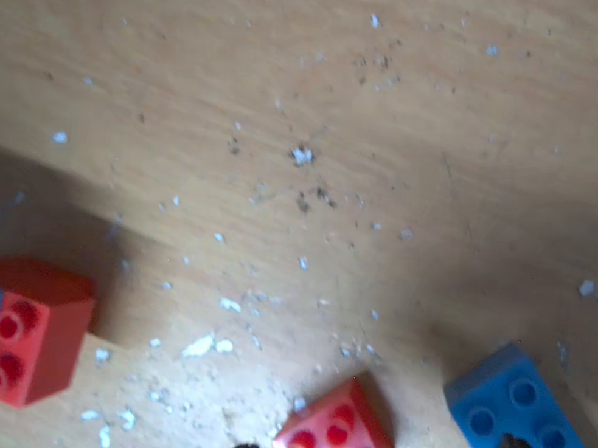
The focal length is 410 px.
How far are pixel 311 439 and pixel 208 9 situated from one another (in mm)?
157

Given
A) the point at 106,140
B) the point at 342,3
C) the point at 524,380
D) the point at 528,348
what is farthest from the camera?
the point at 106,140

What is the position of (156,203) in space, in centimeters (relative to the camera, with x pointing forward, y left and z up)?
(17.5, 5.5, 0.7)

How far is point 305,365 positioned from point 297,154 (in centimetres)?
7.6

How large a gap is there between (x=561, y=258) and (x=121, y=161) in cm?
17.5

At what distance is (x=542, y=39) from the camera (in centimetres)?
14.2

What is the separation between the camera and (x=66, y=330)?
0.154 meters

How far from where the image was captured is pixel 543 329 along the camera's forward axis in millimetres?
136

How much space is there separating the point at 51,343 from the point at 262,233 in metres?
0.076

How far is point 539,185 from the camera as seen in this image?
13.9 cm

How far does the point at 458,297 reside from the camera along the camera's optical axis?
144 mm

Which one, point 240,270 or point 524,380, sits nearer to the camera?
point 524,380

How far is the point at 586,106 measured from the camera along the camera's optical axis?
137 millimetres

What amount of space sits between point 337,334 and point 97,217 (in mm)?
107

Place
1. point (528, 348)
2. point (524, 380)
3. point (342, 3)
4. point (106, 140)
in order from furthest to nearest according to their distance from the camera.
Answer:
1. point (106, 140)
2. point (342, 3)
3. point (528, 348)
4. point (524, 380)

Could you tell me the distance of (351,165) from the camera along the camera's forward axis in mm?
157

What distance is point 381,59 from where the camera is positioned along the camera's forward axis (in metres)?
0.156

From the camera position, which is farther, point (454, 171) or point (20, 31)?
point (20, 31)

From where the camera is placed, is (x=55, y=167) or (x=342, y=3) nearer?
(x=342, y=3)

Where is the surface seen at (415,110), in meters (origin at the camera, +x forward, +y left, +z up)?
(0.152, -0.045, 0.041)

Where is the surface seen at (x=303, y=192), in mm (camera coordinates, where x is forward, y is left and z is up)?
(161, -3, 11)

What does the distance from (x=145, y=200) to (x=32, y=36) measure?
82 mm

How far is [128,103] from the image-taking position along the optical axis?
18.1cm
